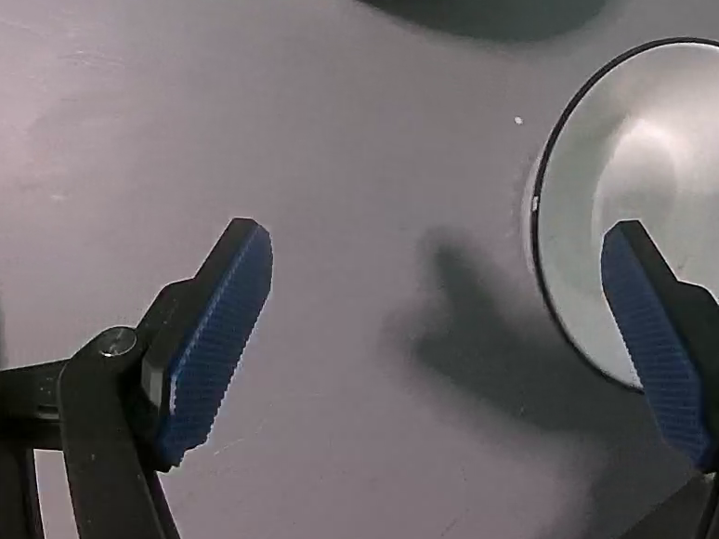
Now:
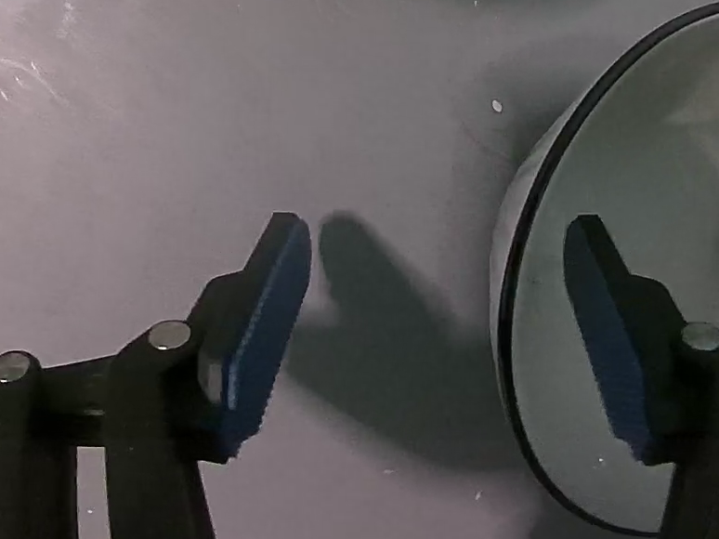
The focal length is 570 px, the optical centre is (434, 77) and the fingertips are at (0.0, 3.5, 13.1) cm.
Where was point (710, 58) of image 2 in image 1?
[658, 79]
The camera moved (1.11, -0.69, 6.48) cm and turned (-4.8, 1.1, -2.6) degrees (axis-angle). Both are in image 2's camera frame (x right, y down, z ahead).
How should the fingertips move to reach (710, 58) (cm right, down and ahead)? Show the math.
Match in image 1: (658, 79)
Lens distortion: large, but it mostly cancels out here
Without the rotation = (658, 79) rotated by (4.8, -1.1, 2.6) degrees = (647, 41)
Disparity in x = 647 - 710 = -63 px
Pixels from centre = 647 - 434 = 213 px
Depth = (focal length * move right - pixels from centre * move ahead) / disparity = (570 * 1.11 - 213 * 6.48) / (-63) = (632.7 - 1380.24) / (-63) = -747.54 / (-63) = 11.9 cm
Right of the camera ~ 6.3 cm
Down from the camera ~ -0.5 cm
From the fingertips = (right, down, depth) - fingertips = (6.3, -0.5, 11.9) - (0.0, 3.5, 13.1) = (6.3, -4.0, -1.2) cm
If I closed now, would that point be between the fingertips? no
